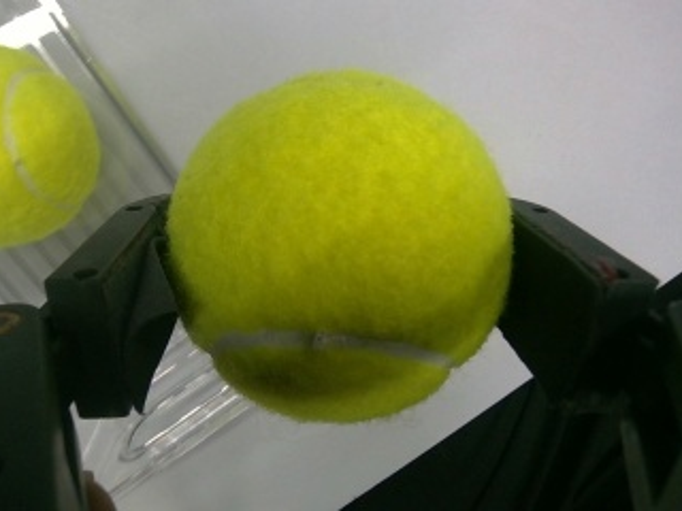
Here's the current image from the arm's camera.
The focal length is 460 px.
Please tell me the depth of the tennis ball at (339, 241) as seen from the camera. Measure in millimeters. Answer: 60
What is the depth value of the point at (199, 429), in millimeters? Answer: 220
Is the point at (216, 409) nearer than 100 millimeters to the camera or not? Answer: no
